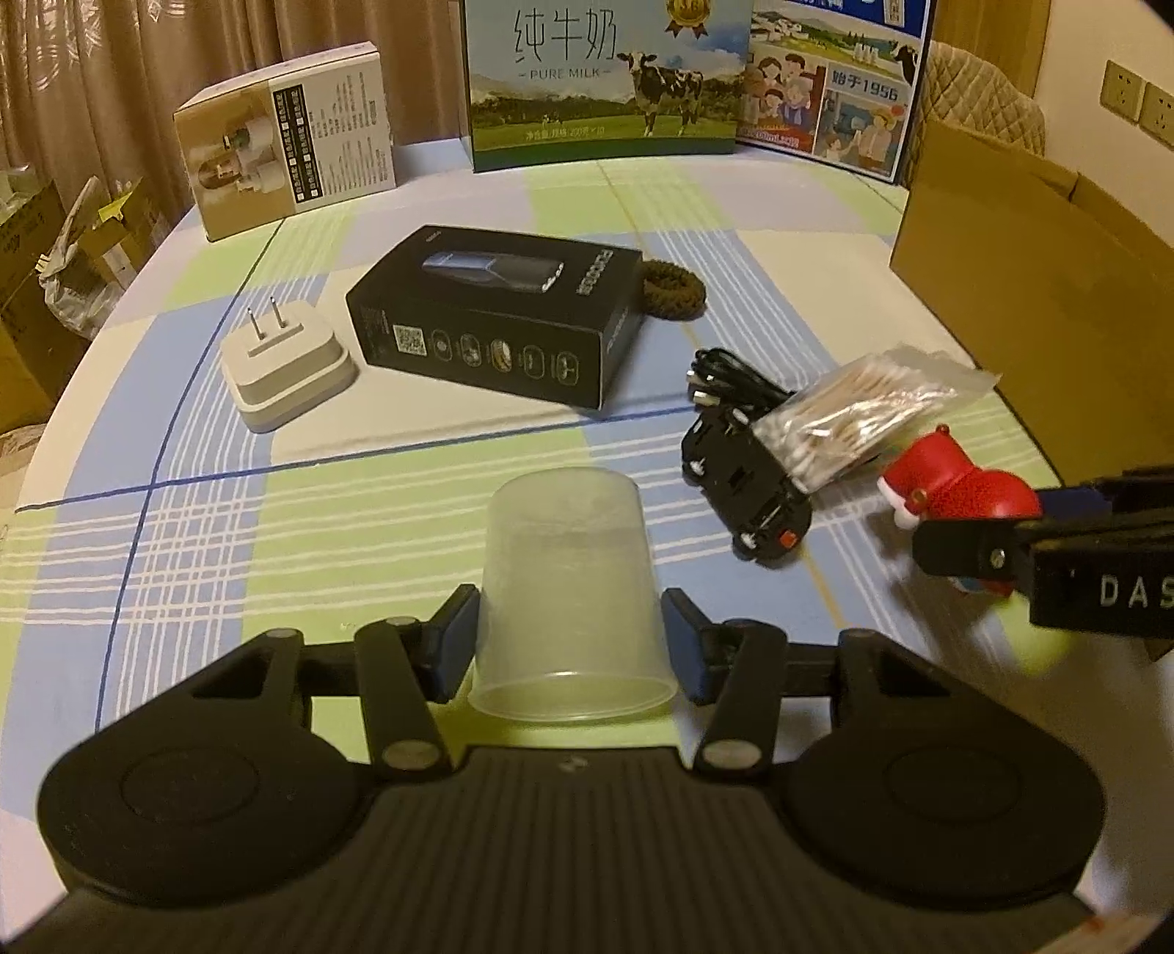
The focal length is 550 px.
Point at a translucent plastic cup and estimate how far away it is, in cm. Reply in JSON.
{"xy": [569, 627], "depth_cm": 13.1}
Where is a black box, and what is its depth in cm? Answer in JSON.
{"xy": [532, 316], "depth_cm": 21.8}
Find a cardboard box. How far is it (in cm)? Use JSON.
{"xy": [279, 140], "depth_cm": 34.4}
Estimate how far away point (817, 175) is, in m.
0.473
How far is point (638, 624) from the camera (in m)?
0.134
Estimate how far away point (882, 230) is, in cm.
39.6
